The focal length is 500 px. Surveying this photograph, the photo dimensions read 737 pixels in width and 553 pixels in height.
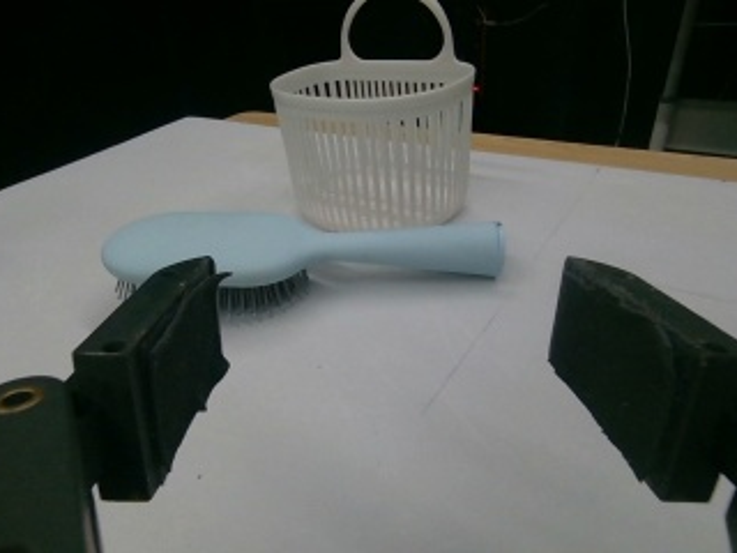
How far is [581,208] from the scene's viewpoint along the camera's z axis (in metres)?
0.341

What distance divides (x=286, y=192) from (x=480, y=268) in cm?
19.8

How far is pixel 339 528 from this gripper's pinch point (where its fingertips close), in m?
0.099

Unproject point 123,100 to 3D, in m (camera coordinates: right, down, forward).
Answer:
(-0.381, -0.274, 0.757)

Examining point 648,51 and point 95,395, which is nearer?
point 95,395

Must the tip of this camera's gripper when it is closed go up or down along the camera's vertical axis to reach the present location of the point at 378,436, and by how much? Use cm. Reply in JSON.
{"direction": "down", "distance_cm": 5.7}

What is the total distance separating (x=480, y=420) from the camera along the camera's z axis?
20.3 cm

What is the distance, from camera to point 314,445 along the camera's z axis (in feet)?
0.654

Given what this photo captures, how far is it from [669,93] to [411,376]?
60.70 inches

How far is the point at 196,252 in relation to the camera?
258 mm

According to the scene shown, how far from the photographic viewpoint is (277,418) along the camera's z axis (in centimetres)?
21.2

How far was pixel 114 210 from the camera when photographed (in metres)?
0.416

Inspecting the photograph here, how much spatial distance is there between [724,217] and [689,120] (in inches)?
53.66

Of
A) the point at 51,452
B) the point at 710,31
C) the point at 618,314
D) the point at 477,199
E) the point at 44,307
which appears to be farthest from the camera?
the point at 710,31

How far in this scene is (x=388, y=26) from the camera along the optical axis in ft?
5.116

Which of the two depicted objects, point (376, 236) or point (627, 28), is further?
point (627, 28)

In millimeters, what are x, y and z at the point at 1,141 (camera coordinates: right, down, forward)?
(-482, -177, 632)

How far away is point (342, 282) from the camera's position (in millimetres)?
294

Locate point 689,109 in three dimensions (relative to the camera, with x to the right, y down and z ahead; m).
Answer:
(0.888, -0.462, 1.415)

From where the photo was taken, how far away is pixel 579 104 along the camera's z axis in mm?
1547

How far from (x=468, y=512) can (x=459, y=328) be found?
97 millimetres

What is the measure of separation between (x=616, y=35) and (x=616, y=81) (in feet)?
0.410

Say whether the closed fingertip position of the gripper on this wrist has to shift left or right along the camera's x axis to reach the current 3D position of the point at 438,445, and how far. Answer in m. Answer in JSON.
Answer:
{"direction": "right", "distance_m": 0.023}

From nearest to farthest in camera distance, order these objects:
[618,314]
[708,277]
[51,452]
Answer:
[51,452] → [618,314] → [708,277]

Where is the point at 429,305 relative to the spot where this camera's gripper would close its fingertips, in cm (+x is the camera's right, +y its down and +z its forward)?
(2.8, 0.9, 15.5)

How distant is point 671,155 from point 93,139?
2.423 feet

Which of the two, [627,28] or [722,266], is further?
[627,28]
